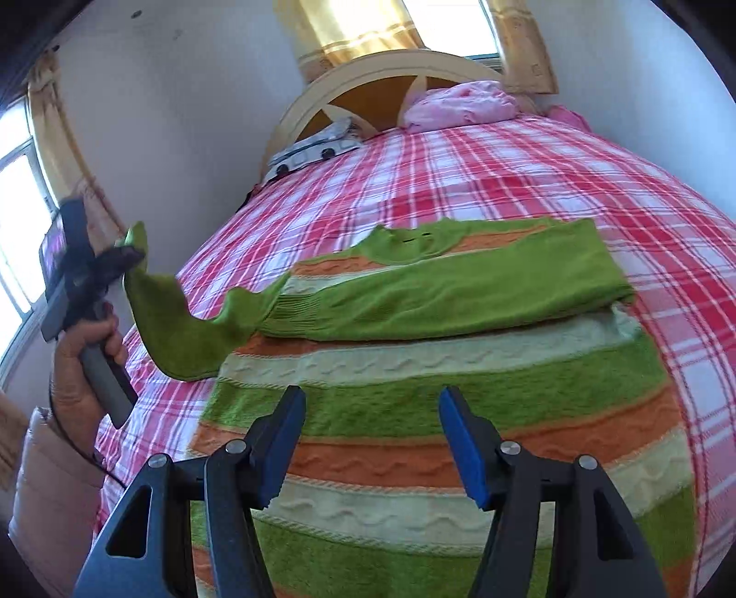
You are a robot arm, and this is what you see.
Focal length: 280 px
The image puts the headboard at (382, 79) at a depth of 121.0 cm.
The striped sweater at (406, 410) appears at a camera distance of 18.2 cm.
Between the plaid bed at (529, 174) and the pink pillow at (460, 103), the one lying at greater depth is the pink pillow.
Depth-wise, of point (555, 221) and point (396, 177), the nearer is point (555, 221).
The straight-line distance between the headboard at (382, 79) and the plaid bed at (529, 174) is 138.3 cm.
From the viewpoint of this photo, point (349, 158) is 106.5 cm away.
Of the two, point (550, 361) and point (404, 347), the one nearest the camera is point (550, 361).
